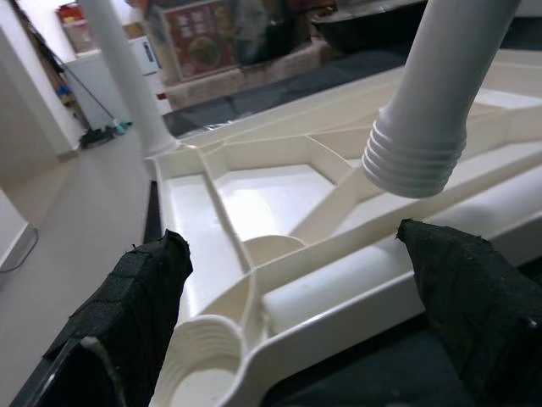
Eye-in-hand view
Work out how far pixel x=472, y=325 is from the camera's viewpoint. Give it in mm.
71
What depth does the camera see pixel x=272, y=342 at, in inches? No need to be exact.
6
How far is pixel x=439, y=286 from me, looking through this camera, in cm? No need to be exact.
8
